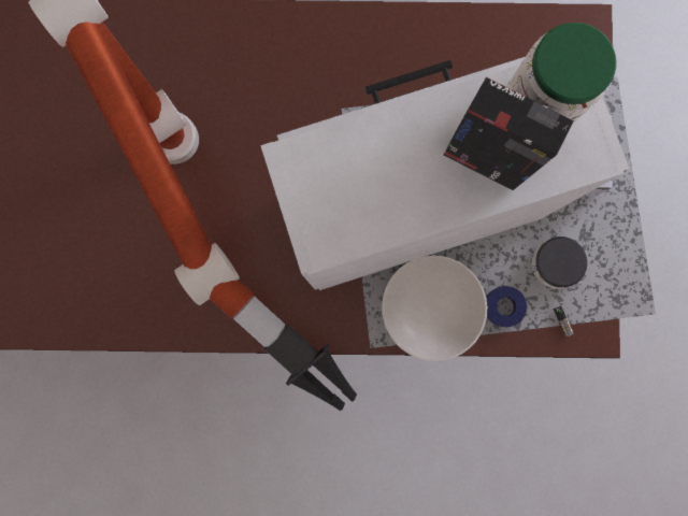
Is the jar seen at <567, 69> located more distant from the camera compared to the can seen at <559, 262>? no
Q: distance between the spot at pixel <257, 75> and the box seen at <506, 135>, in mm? about 654 millimetres
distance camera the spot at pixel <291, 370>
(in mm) about 1047 millimetres
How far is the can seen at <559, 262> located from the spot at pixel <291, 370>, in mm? about 471 millimetres
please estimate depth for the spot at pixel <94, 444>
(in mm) about 1751 millimetres
